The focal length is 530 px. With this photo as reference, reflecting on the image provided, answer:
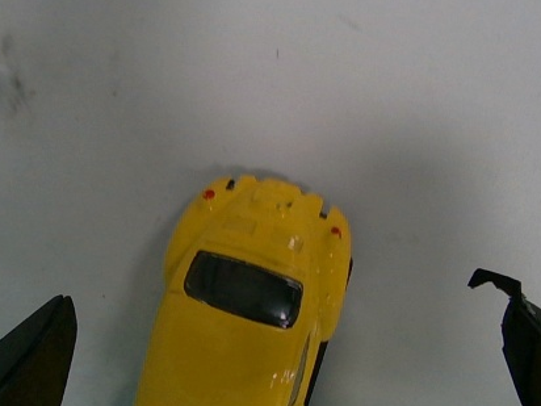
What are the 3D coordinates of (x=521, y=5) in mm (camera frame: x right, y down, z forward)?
(61, -48, 130)

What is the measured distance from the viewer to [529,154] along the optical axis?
0.135 meters

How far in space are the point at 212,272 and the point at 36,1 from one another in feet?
0.312

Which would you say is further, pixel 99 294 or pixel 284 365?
pixel 99 294

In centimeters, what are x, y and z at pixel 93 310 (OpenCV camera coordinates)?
(-5.5, 3.4, 16.1)

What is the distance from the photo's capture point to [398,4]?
13.3cm

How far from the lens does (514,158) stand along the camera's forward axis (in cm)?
13.5

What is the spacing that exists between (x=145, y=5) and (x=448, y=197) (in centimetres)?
9.6

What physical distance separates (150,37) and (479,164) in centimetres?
9.4

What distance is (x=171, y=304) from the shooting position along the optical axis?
120mm

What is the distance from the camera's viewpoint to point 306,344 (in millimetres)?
119

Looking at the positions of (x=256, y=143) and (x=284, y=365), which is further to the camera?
(x=256, y=143)

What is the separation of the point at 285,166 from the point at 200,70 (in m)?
0.035

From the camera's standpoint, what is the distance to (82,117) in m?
0.149

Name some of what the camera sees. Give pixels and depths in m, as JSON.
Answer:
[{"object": "yellow beetle toy", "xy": [238, 359], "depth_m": 0.115}]

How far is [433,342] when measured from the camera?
14.6 cm

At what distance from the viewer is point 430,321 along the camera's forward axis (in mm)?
145
